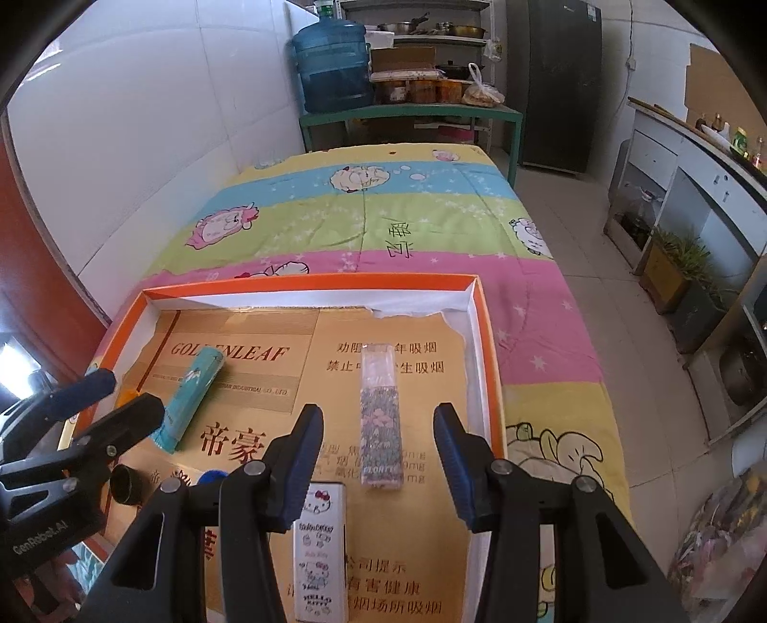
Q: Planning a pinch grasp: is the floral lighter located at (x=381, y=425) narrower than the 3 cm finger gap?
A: yes
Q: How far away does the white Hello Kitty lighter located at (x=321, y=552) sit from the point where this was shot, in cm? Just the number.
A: 10.8
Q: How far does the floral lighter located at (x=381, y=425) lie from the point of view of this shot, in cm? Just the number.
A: 13.9
